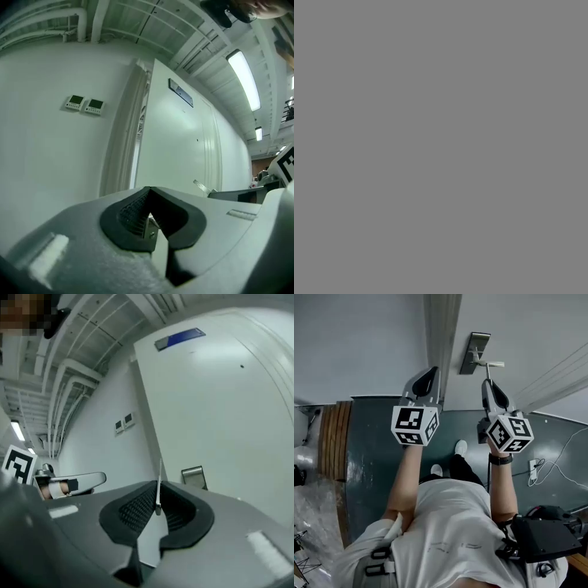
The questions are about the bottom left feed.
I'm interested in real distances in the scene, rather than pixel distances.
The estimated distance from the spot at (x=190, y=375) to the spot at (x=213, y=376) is 91 mm.
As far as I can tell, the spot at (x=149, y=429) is 492 mm from the camera.
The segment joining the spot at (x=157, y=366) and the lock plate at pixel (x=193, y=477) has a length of 504 mm.
